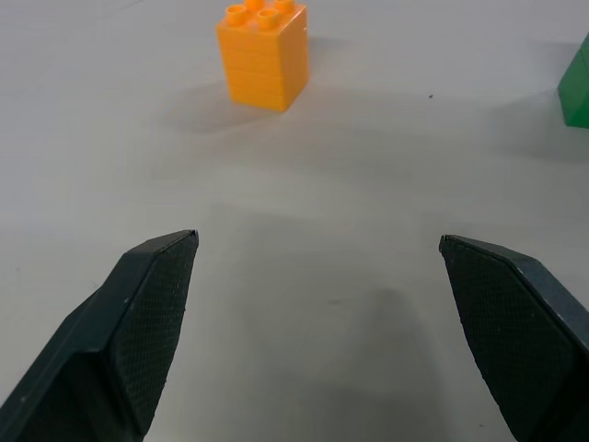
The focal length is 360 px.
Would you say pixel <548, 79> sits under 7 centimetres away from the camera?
no
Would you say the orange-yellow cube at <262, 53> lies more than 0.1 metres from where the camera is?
yes
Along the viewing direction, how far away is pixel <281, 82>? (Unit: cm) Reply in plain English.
The estimated depth of pixel <281, 82> from the camera is 17.1 centimetres.
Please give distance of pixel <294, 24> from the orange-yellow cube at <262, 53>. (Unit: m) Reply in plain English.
Going straight from pixel <294, 24> to the orange-yellow cube at <262, 53> covers 0.021 metres.
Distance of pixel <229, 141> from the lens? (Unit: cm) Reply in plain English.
Along the camera's viewing axis, pixel <229, 141> is 16.6 centimetres out.
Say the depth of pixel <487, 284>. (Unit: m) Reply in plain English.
Pixel <487, 284> has a depth from the camera of 0.078 metres.
